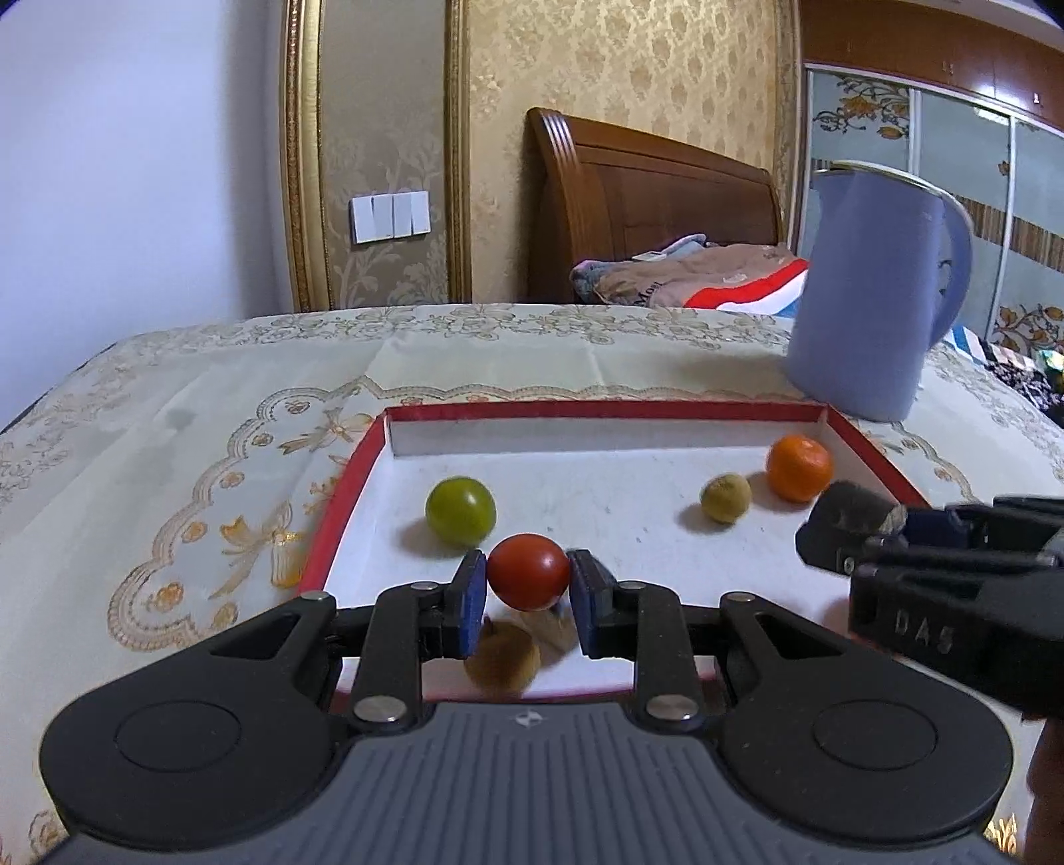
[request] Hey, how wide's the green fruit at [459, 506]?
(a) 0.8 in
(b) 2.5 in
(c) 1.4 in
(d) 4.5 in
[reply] c
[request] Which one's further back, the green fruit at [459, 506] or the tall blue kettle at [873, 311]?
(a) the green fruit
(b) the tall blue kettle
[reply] b
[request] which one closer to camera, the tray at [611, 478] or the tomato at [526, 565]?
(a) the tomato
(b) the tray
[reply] a
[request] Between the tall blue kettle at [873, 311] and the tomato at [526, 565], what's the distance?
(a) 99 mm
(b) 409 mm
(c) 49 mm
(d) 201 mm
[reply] b
